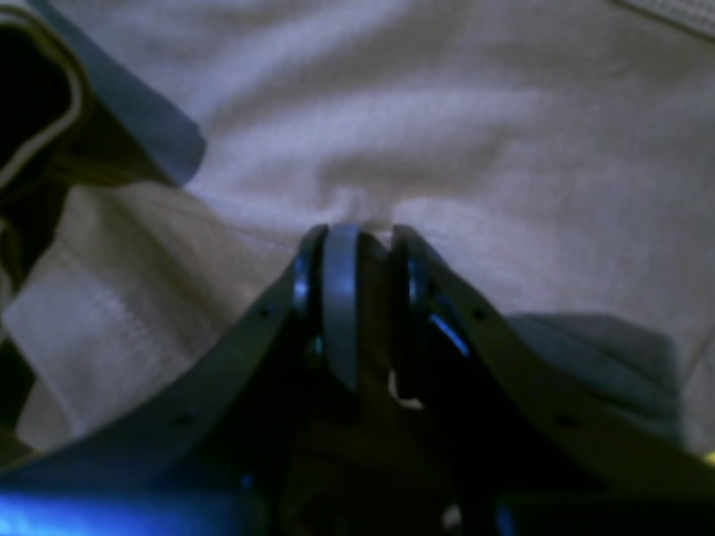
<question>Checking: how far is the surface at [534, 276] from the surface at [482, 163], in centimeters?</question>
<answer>Looks like 3.3 centimeters.</answer>
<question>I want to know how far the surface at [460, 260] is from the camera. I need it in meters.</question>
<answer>Somewhere near 0.110 meters.</answer>
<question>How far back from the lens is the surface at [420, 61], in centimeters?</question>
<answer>It's about 10.7 centimeters away.</answer>
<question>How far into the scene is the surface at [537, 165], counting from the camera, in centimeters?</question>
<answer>The camera is 10.5 centimeters from the surface at [537, 165].</answer>
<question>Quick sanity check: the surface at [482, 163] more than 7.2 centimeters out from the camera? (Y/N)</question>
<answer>Y</answer>
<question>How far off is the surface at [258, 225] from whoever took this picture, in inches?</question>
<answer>4.7 inches or so.</answer>
